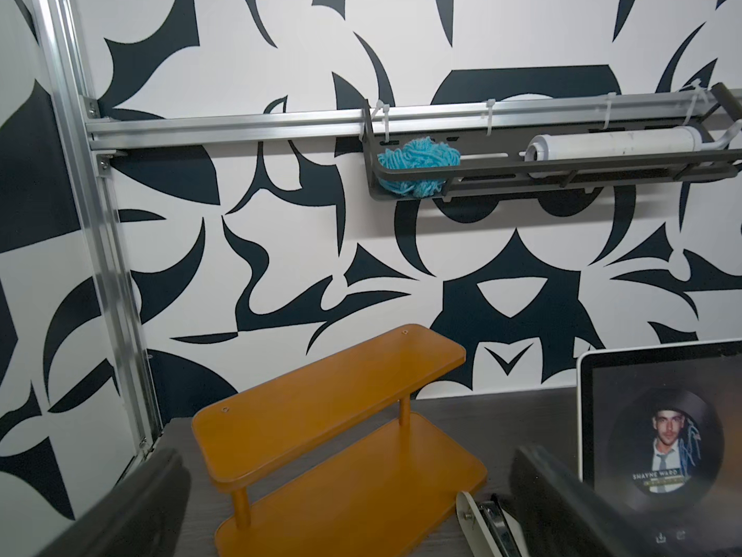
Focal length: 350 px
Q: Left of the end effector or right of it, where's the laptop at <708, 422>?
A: right
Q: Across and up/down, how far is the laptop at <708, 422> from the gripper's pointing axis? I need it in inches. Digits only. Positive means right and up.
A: (11.7, -5.7)
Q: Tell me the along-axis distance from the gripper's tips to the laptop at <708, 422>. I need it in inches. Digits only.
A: 5.5
